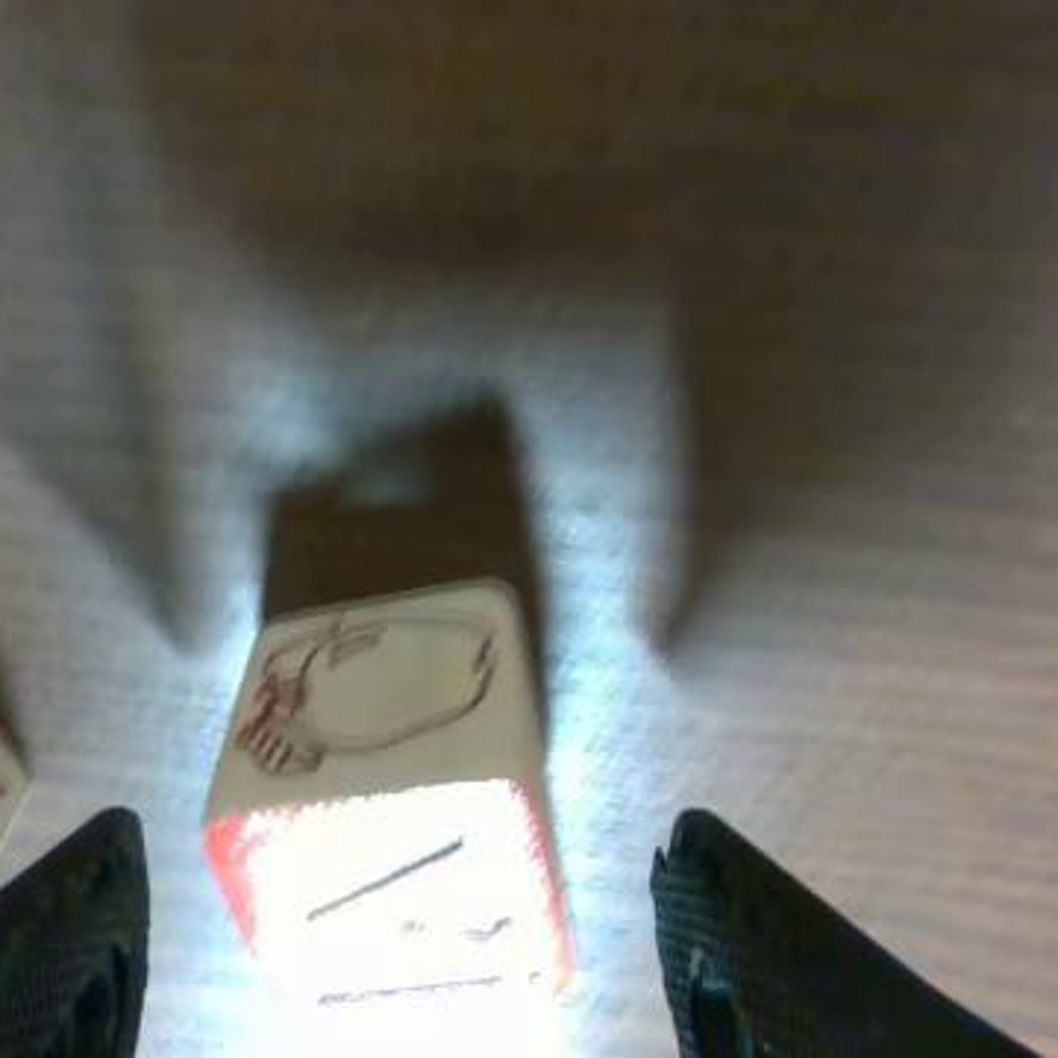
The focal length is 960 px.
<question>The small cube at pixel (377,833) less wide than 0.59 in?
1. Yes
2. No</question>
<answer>2</answer>
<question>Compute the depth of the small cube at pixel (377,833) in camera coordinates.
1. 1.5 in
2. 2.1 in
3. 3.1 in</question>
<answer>3</answer>
